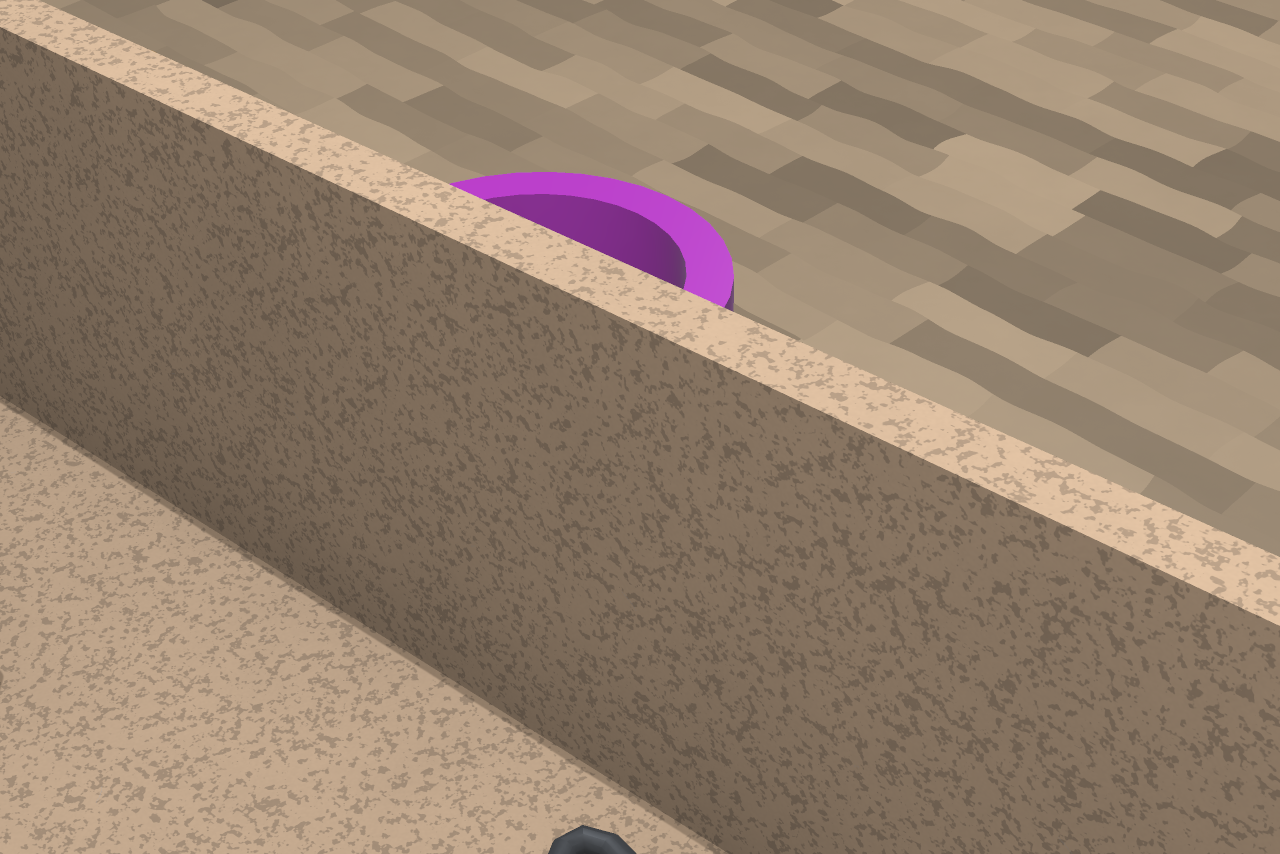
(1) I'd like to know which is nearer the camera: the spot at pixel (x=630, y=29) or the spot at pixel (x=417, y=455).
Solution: Depth-wise, of the spot at pixel (x=630, y=29) and the spot at pixel (x=417, y=455), the nearer is the spot at pixel (x=417, y=455).
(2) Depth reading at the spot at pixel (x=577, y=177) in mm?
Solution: The distance between the lens and the spot at pixel (x=577, y=177) is 537 millimeters.
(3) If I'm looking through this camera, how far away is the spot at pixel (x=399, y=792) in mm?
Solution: The spot at pixel (x=399, y=792) lies at roughly 424 millimeters from the camera.
